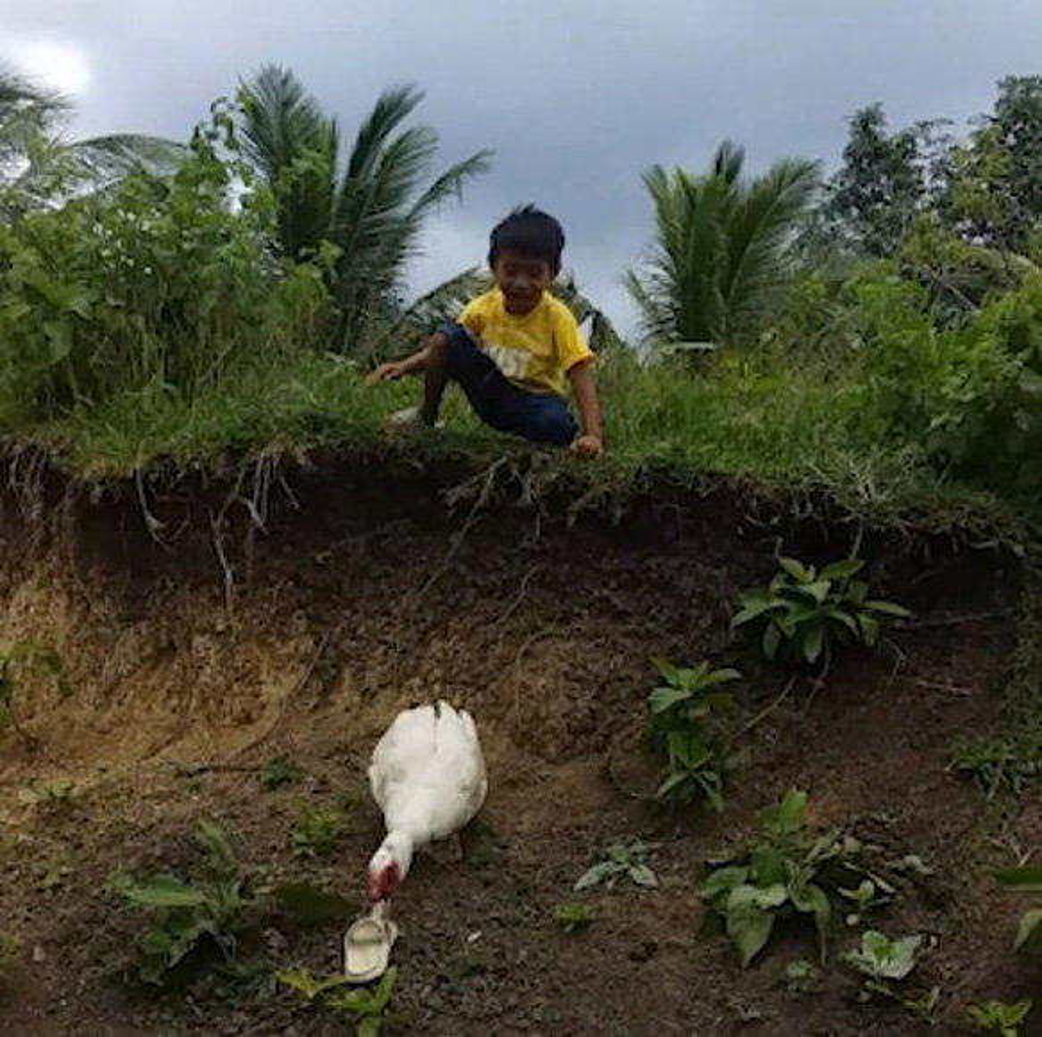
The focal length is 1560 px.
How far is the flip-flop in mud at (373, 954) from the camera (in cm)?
315.4
